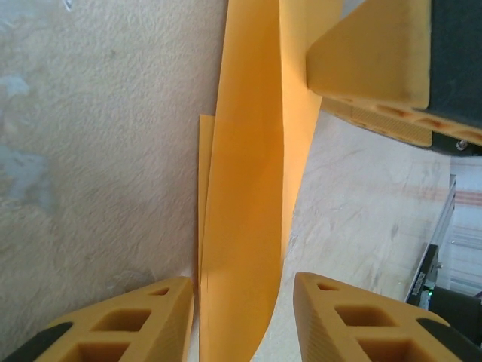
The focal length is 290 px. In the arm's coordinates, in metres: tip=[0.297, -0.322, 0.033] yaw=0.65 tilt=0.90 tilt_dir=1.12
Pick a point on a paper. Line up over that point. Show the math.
Paper: at (266, 111)
Going straight down, the gripper lands at: (218, 277)
Offset right in the image ≈ 0.014 m
Offset up in the image ≈ 0.056 m
Image right, in the arm's axes = (cos(yaw), sin(yaw)) = (cos(0.65), sin(0.65)) = (0.796, 0.605)
Image up, in the arm's axes = (-sin(yaw), cos(yaw)) = (-0.605, 0.796)
Move = offset right · image right + offset up · image up = 0.014 · (0.796, 0.605) + 0.056 · (-0.605, 0.796) = (-0.023, 0.053) m
Goal = tip + move = (0.297, -0.322) + (-0.023, 0.053) = (0.274, -0.269) m
Distance to move = √((-0.023)² + 0.053²) = 0.058 m
Already lined up (within 0.02 m)? 0.058 ≥ 0.02, so no
